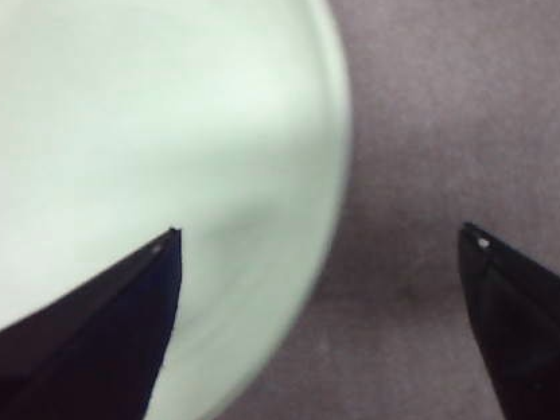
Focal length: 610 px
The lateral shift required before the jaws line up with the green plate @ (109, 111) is eight centimetres left.
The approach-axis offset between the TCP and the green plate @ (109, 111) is ten centimetres.
